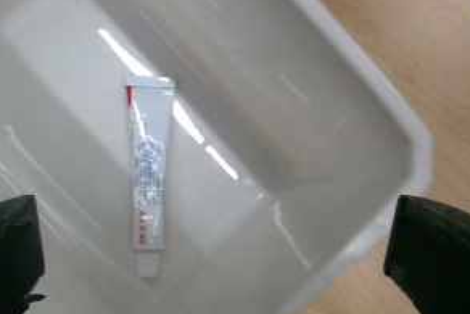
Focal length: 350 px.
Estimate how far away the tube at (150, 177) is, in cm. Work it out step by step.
Real size ≈ 14.0 cm
Edge pixels: (150, 76), (150, 276)
Apparent size = 276 - 76 = 200 px
Depth = focal length * real size / apparent size = 350 * 14.0 / 200 = 24.5 cm
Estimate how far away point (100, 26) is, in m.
0.246
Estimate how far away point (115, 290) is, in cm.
24.6
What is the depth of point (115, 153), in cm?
24.7
